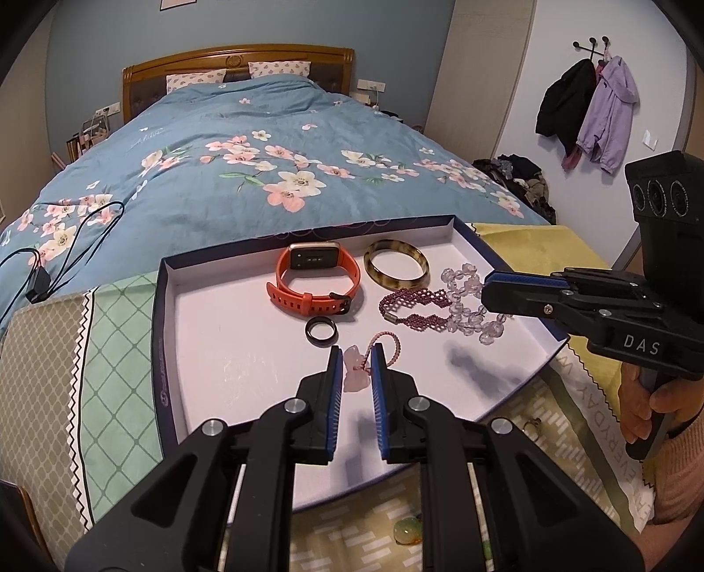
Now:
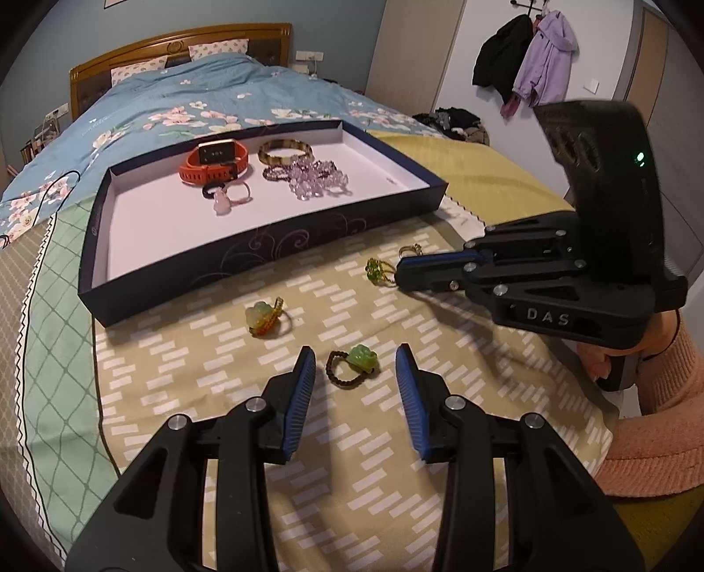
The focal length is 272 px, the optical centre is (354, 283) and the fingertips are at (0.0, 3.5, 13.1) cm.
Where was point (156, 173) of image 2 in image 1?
[229, 271]
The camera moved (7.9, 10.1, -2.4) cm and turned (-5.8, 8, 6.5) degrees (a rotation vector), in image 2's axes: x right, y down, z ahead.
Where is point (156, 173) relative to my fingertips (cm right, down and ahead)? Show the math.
Same point in image 1: (229, 271)
Lens distortion: too large to triangulate
Depth by eye ≈ 21.1 cm
Right of the camera ≈ -20.9 cm
Down from the camera ≈ -11.6 cm
Offset = (right, down, depth) - fingertips = (-20.9, -11.6, 21.1) - (0.0, 3.5, 13.1) = (-20.9, -15.1, 8.0) cm
Between the fingers? no
